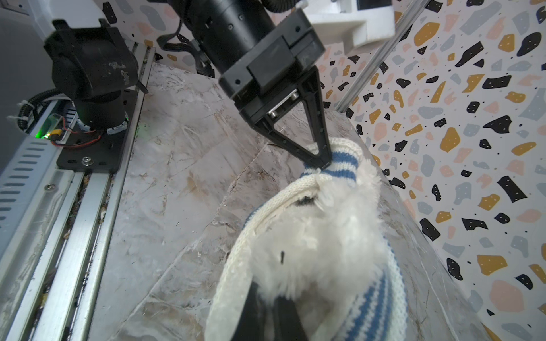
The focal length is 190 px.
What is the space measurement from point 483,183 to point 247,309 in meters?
0.67

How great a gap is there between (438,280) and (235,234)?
1.630 ft

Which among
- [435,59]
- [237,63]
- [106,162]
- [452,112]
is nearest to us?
[237,63]

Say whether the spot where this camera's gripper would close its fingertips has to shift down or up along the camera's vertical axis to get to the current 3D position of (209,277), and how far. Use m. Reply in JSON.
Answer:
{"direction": "down", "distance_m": 0.095}

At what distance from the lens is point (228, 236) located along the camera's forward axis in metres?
0.32

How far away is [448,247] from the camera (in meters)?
0.52

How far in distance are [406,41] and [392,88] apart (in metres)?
0.14

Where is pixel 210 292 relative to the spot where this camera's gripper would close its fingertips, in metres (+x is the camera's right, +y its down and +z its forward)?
(-0.078, 0.108, 0.167)

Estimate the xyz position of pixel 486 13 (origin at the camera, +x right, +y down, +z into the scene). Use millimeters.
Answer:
(550, -366, 486)

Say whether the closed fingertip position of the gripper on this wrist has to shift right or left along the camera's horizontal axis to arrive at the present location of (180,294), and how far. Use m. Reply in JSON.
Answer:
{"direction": "left", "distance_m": 0.113}

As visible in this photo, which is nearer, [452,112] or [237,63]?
[237,63]

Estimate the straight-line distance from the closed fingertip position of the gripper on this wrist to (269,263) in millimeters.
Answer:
22

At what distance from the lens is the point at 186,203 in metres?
0.32

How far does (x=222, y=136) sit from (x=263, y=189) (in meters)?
0.15

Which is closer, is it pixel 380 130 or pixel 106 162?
pixel 106 162

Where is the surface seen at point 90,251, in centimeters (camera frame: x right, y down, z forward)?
(-22.1, 9.7, 23.7)

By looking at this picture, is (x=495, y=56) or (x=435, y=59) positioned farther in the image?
(x=435, y=59)

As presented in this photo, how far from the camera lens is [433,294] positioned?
0.42 m

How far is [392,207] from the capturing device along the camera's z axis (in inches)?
21.78

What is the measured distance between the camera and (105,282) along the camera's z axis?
226 millimetres

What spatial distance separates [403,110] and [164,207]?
2.435 ft

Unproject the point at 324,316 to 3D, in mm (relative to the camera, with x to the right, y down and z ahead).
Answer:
(23, 58, 80)

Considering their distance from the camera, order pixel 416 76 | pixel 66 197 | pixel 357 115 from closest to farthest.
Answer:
pixel 66 197
pixel 416 76
pixel 357 115

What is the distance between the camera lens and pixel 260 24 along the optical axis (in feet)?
0.44

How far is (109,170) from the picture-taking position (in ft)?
0.97

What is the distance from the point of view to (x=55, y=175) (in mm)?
268

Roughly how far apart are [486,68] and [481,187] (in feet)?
0.92
